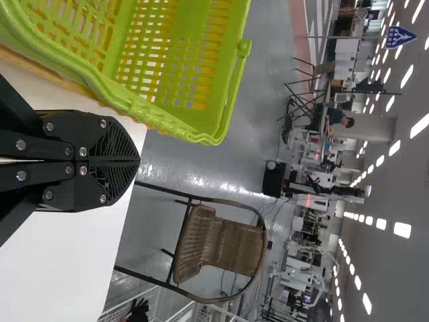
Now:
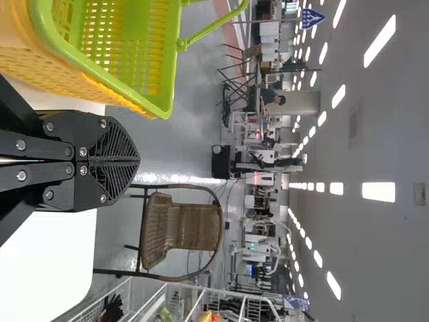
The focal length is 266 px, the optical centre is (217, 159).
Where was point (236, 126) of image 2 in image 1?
[296, 143]
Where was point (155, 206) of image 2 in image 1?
[196, 219]
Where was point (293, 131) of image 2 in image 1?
[357, 156]
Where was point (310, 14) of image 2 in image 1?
[398, 32]
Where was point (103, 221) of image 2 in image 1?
[142, 221]
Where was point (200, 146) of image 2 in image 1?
[255, 159]
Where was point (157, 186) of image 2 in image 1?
[202, 198]
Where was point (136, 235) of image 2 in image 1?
[173, 242]
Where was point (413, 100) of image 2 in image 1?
out of view
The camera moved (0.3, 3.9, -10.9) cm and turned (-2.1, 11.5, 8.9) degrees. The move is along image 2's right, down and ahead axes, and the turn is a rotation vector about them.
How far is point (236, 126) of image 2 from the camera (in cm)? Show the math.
Same point in image 1: (296, 143)
Lens distortion: small
Without the rotation = (296, 143) rotated by (2.1, -11.5, -8.9) degrees = (237, 126)
Disparity in x = 237 - 236 = 1 px, too small to triangulate
Depth by eye ≈ 699.8 cm
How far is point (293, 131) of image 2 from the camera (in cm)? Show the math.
Same point in image 1: (357, 156)
Lens distortion: small
Without the rotation = (357, 156) rotated by (2.1, -11.5, -8.9) degrees = (292, 131)
Disparity in x = 292 - 293 = -1 px, too small to triangulate
Depth by eye ≈ 955.8 cm
